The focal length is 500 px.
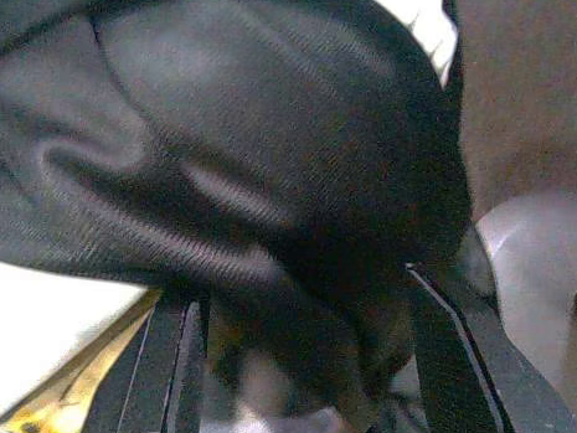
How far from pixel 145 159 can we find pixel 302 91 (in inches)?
1.48

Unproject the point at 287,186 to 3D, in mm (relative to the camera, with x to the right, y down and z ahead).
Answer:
(0, -6, 103)

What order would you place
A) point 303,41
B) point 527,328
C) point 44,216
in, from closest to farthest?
point 44,216 → point 303,41 → point 527,328

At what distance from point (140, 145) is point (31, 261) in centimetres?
2.9

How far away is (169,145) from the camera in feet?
0.304

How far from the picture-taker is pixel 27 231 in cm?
8.8

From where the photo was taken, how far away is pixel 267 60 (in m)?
0.103

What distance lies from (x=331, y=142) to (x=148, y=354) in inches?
2.37

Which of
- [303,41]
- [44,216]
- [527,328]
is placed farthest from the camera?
[527,328]

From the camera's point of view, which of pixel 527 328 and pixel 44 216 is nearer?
pixel 44 216

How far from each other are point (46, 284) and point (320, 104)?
0.225 ft

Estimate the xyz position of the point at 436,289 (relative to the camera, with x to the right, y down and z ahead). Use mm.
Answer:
(28, 14, 97)

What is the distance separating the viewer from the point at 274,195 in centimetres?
10.1

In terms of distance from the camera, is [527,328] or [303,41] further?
[527,328]

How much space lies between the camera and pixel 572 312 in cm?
61.0

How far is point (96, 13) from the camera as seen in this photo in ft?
0.289

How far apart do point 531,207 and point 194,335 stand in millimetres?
661

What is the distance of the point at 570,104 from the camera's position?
674 millimetres

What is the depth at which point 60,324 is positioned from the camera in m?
0.098

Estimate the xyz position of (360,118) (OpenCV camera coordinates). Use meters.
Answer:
(0.017, -0.023, 0.115)

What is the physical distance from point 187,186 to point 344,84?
0.149 ft

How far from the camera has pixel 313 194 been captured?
110 mm

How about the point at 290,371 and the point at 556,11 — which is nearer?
the point at 290,371
